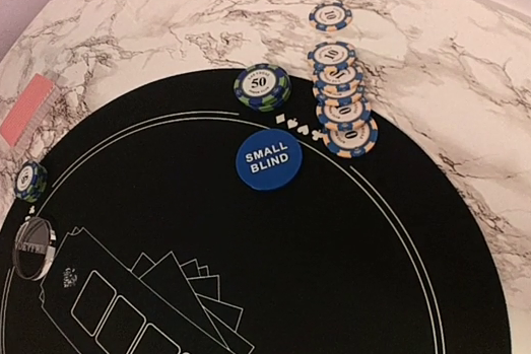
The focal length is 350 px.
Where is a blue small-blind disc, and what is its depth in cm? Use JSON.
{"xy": [268, 158], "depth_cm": 24.9}
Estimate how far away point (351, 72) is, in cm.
26.1
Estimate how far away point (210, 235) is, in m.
0.242
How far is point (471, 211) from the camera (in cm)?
21.9
